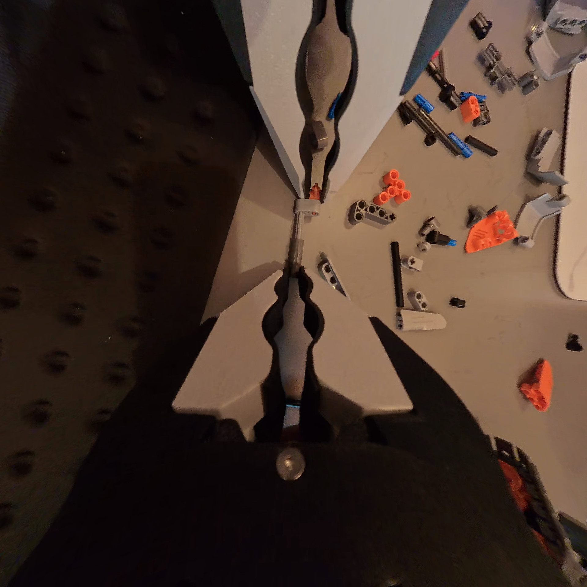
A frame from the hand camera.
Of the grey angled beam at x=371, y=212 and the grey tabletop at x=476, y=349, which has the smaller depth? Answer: Closer: the grey angled beam
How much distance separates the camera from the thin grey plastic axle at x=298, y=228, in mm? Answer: Depth: 151 mm.
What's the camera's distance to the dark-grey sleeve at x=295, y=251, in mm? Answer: Roughly 150 mm.
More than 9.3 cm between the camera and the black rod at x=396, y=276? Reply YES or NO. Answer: YES.
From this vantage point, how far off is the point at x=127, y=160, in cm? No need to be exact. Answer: 11 cm, roughly.
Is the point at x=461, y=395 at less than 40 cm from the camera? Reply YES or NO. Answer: YES.
